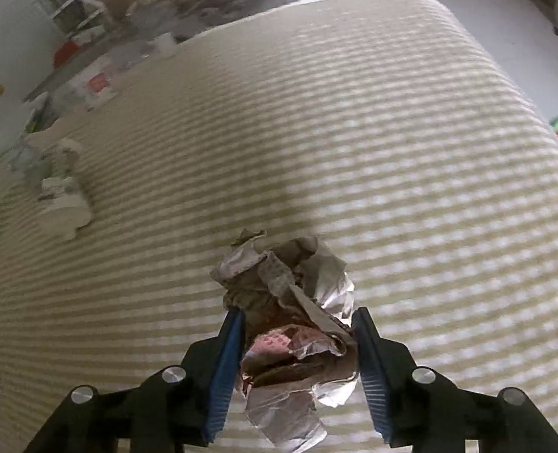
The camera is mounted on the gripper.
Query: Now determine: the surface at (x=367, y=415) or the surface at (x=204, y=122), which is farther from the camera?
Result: The surface at (x=204, y=122)
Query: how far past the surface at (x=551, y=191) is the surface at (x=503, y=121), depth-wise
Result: About 3 centimeters
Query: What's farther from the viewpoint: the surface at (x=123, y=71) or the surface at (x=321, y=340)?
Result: The surface at (x=123, y=71)
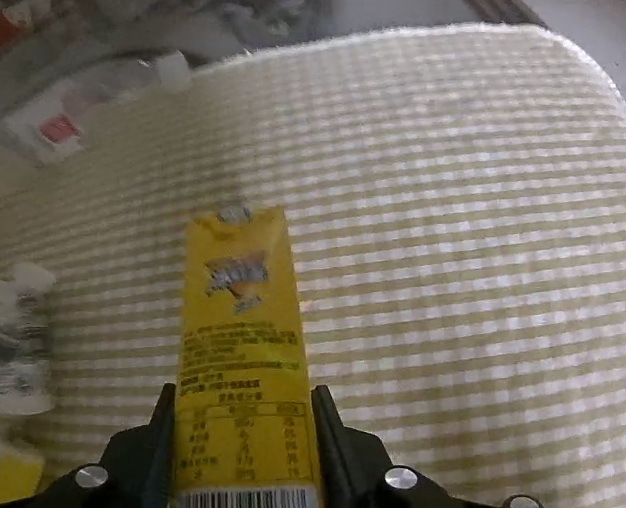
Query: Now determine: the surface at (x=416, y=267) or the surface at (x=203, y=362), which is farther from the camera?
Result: The surface at (x=416, y=267)
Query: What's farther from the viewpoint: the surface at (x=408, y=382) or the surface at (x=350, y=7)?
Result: The surface at (x=350, y=7)
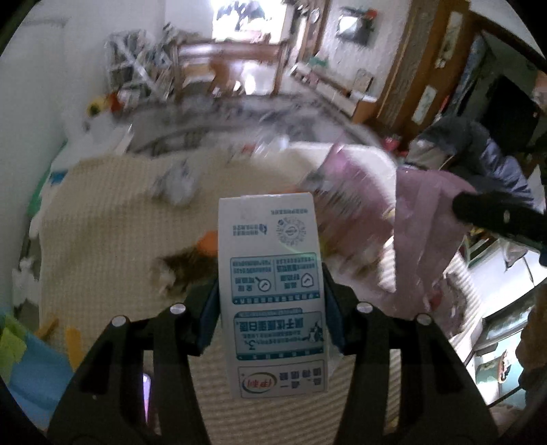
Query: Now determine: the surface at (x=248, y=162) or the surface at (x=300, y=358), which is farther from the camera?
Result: The surface at (x=248, y=162)
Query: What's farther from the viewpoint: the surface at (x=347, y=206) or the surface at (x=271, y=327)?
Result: The surface at (x=347, y=206)
